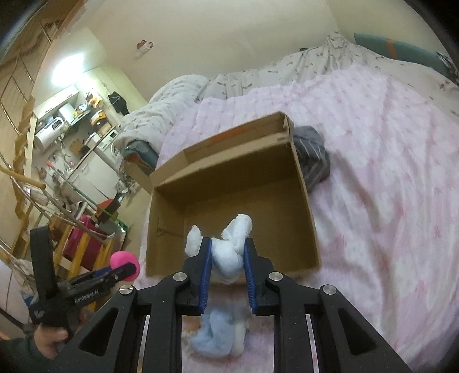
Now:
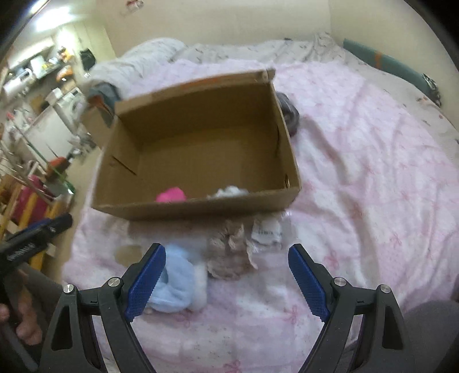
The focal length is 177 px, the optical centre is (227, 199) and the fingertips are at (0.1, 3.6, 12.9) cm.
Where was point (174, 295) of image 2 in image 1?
[217, 347]
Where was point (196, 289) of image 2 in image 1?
[236, 341]
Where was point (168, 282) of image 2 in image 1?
[213, 337]
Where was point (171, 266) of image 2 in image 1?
[215, 327]
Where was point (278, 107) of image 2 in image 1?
[298, 169]
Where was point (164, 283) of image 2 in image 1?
[210, 337]
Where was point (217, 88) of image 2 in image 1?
[242, 154]
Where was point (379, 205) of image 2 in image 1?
[409, 252]
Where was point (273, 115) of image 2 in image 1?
[297, 176]
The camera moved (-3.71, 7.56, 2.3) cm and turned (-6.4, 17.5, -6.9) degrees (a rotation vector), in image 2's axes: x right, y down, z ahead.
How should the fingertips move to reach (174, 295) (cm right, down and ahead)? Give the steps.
In image 1: (217, 347)
Lens distortion: significant, but it mostly cancels in the depth
With the camera's turn undone = (217, 347) rotated by (6.4, -17.5, 6.9) degrees = (146, 321)
Parallax in x = 146 - 174 = -28 px
Pixels from centre = 146 - 227 = -81 px
Depth = (focal length × move right - pixels from centre × move ahead) / parallax = (177 × (-3.71) - (-81) × 2.3) / (-28) = (-656.67 - (-186.3)) / (-28) = -470.37 / (-28) = 16.8 cm
Right of the camera ≈ -5.9 cm
Down from the camera ≈ 10.7 cm
From the fingertips = (right, down, depth) - fingertips = (-5.9, 10.7, 16.8) - (0.1, 3.6, 12.9) = (-6.0, 7.1, 3.9) cm
Would the fingertips close on that exact spot? no
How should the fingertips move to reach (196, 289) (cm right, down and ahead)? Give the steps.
In image 1: (236, 341)
Lens distortion: significant, but it mostly cancels in the depth
With the camera's turn undone = (236, 341) rotated by (6.4, -17.5, 6.9) degrees = (167, 313)
Parallax in x = 167 - 196 = -29 px
Pixels from centre = 167 - 227 = -60 px
Depth = (focal length × move right - pixels from centre × move ahead) / parallax = (177 × (-3.71) - (-60) × 2.3) / (-29) = (-656.67 - (-138)) / (-29) = -518.67 / (-29) = 17.9 cm
Right of the camera ≈ -3.6 cm
Down from the camera ≈ 10.2 cm
From the fingertips = (right, down, depth) - fingertips = (-3.6, 10.2, 17.9) - (0.1, 3.6, 12.9) = (-3.7, 6.6, 5.0) cm
Would the fingertips close on that exact spot? no
